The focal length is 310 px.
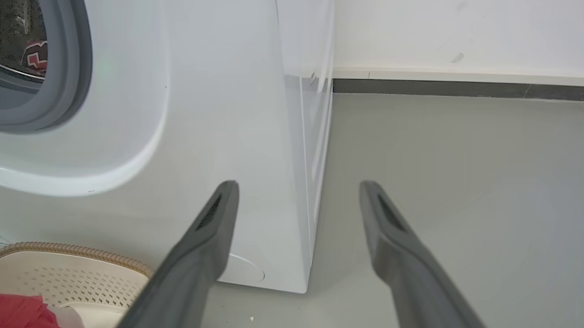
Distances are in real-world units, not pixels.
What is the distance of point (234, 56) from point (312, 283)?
409 mm

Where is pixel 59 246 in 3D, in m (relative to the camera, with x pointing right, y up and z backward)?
(-0.312, -0.110, -0.404)

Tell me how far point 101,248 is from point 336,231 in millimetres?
383

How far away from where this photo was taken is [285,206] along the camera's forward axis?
30.0 centimetres

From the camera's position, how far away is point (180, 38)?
188 millimetres

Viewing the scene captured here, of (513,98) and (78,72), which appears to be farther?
(513,98)

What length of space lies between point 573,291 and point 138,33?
25.50 inches

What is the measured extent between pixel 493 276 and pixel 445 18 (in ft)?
1.818

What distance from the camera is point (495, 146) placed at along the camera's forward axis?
673mm

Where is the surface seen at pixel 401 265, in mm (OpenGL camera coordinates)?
(28, -26, -78)

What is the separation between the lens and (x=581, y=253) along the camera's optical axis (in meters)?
0.484

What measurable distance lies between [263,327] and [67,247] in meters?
0.296

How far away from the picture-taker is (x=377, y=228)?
8.9cm

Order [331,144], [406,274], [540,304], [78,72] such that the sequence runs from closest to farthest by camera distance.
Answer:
[406,274], [78,72], [540,304], [331,144]

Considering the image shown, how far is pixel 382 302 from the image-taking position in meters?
0.465

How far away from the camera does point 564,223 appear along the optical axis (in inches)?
20.68

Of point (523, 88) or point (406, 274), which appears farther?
point (523, 88)

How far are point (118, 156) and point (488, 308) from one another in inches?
21.07

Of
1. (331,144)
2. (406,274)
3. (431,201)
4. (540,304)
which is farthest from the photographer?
(331,144)

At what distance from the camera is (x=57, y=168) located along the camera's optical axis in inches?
13.90

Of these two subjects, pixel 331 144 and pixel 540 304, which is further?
pixel 331 144

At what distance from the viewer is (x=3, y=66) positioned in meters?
0.377

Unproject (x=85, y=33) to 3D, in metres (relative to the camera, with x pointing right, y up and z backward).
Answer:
(-0.148, 0.094, -0.220)
